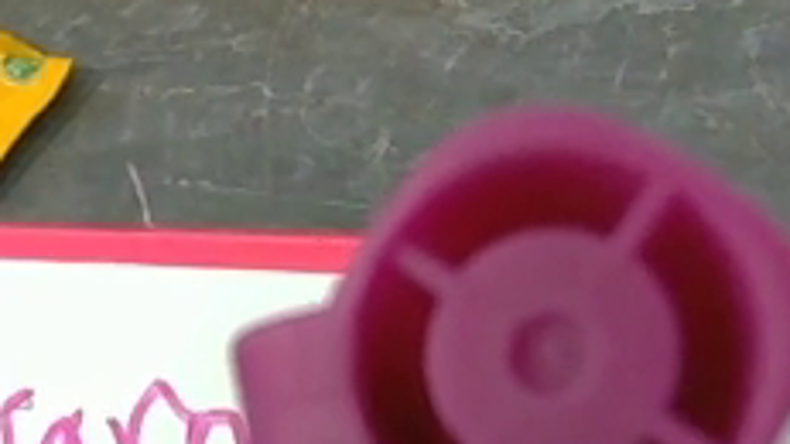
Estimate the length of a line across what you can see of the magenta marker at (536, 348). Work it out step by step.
Real size ≈ 2.2 cm
Edge pixels: (348, 277), (776, 440)
Size in pixels = sqrt((776 - 348)^2 + (440 - 277)^2) = 458 px
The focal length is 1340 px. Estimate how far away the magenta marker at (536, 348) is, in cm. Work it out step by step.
Depth = focal length * real size / size in pixels = 1340 * 2.2 / 458 = 6.4 cm
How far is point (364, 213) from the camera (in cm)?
45.0
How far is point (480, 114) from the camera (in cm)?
45.8
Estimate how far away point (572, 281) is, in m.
0.067
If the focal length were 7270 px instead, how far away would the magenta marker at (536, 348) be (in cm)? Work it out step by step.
Depth = focal length * real size / size in pixels = 7270 * 2.2 / 458 = 34.9 cm
